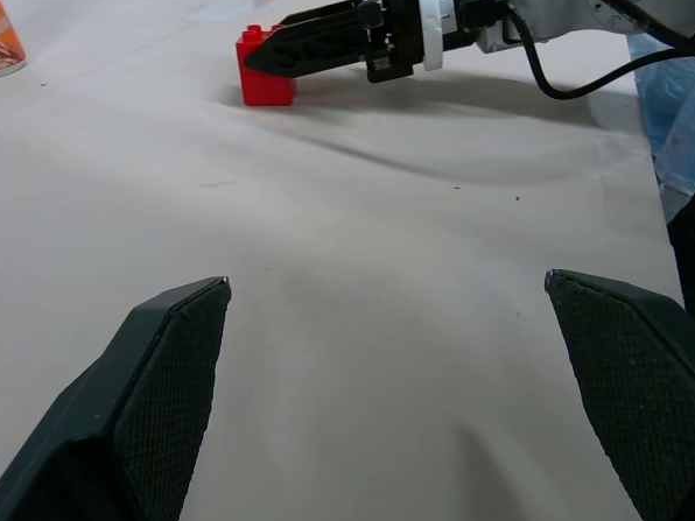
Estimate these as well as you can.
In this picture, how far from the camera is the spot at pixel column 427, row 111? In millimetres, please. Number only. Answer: 282
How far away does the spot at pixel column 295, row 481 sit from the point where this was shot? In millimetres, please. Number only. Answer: 117
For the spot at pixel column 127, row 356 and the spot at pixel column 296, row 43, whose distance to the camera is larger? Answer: spot at pixel column 296, row 43
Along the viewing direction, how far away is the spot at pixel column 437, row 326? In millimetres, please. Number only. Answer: 157
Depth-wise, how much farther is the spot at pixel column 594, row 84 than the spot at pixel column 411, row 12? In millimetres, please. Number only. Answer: 62
